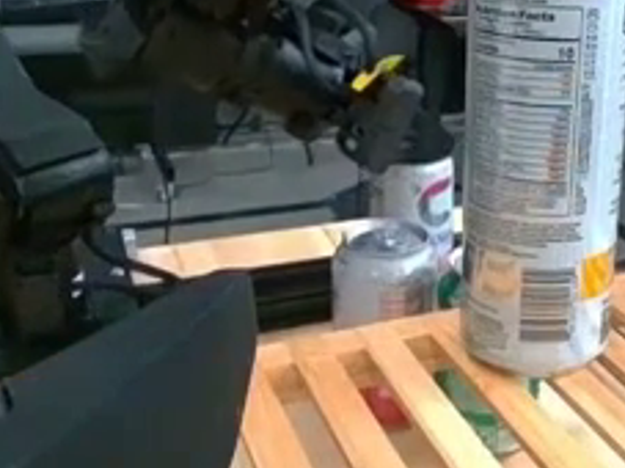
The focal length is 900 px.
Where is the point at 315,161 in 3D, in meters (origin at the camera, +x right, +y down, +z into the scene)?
(0.023, -0.287, 3.569)

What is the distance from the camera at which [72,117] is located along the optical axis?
636mm

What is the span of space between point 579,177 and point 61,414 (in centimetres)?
24.0

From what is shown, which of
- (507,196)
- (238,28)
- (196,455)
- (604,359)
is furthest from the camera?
(238,28)

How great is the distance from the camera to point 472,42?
0.298 m

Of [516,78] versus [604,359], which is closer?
[516,78]

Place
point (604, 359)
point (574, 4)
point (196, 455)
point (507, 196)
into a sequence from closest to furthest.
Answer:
point (196, 455) < point (574, 4) < point (507, 196) < point (604, 359)

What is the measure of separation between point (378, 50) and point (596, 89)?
258 mm

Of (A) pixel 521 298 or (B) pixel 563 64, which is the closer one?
(B) pixel 563 64

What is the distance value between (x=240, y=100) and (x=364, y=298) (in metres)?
0.139

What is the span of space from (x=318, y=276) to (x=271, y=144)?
3.022 m

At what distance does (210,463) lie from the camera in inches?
3.90

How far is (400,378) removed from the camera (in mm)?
333

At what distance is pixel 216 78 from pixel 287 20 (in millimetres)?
51

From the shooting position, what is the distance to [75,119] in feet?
2.088

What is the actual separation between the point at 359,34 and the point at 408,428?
0.273 m

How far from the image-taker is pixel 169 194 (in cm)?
321.5

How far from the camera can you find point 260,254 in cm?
83.5

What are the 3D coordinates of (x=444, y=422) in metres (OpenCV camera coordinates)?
(0.046, 0.064, 0.308)

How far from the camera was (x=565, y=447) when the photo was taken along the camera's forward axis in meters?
0.288

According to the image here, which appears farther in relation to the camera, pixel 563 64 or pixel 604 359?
pixel 604 359

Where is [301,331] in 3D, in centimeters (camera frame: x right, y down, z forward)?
(-0.5, 7.4, 71.2)

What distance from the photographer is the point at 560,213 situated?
29.3 centimetres
